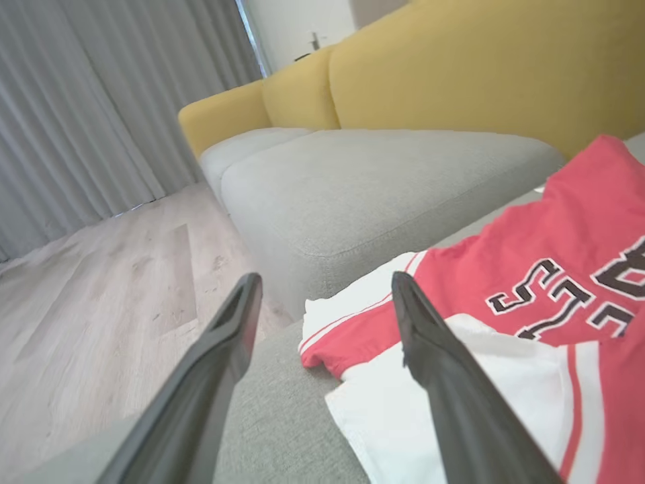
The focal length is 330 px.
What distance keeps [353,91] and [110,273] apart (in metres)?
1.53

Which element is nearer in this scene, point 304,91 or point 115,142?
point 304,91

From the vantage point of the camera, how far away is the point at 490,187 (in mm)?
542

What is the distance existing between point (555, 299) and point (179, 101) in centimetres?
348.3

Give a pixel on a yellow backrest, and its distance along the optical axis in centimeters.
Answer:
(499, 67), 70.1 centimeters

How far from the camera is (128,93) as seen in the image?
2902mm

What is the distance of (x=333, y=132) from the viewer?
1.25m

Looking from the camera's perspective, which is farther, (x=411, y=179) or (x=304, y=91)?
(x=304, y=91)

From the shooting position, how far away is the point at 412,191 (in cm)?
54.8

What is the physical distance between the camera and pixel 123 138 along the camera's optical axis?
116.63 inches

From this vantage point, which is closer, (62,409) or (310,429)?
(310,429)

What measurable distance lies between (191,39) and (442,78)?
2933mm

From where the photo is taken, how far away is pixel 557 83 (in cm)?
60.7

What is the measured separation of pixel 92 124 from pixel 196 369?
357.4 cm

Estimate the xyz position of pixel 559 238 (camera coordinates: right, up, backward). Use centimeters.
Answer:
(19.9, 0.3, -27.0)

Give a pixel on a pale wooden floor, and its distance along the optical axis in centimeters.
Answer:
(63,323), 135.6 centimeters

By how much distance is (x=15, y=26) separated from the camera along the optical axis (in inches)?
97.53

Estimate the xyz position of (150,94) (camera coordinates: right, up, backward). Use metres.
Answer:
(-1.549, 1.328, -2.971)

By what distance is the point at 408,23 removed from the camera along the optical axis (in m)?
0.92
